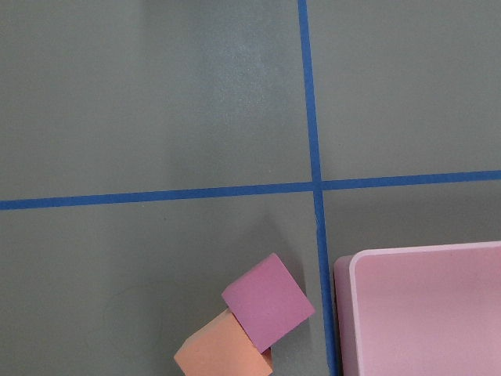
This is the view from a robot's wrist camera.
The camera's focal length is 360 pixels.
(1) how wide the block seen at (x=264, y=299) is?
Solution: Close to 5.9 centimetres.
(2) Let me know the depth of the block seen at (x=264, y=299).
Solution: I'd estimate 31.2 centimetres.
